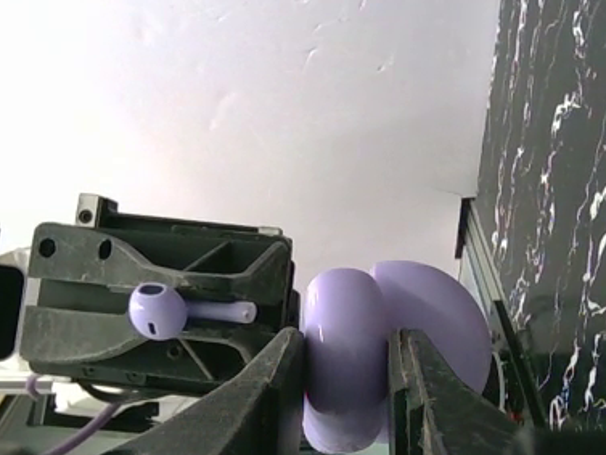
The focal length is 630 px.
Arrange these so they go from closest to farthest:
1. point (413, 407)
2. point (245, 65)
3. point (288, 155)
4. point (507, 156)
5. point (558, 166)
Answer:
point (413, 407) → point (558, 166) → point (507, 156) → point (245, 65) → point (288, 155)

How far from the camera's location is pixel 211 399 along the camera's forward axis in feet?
0.321

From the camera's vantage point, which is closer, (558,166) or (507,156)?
(558,166)

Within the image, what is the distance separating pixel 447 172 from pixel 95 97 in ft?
1.431

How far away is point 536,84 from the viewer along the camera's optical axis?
0.528 m

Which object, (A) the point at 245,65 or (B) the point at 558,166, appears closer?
(B) the point at 558,166

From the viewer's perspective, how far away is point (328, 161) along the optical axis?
2.660 ft

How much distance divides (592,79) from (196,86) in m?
0.492

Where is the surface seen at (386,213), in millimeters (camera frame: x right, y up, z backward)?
(113, 19, -843)

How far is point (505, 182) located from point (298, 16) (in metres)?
0.298

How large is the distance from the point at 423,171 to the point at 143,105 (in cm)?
35.0

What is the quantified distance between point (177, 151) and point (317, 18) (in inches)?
9.49

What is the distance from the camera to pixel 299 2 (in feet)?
2.356

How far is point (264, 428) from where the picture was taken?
0.297 feet

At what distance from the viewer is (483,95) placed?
74.6 centimetres

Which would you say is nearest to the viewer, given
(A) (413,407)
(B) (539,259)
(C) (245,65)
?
(A) (413,407)

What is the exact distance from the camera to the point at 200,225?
0.884ft

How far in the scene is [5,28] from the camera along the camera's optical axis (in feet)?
2.492

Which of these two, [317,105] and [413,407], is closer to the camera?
[413,407]

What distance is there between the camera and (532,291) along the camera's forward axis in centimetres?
52.2

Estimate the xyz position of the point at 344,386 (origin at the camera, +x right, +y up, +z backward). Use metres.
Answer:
(0.009, -0.036, -0.140)

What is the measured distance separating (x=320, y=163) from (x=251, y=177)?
91 millimetres

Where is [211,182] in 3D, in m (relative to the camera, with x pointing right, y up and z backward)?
(-0.115, 0.057, -0.838)
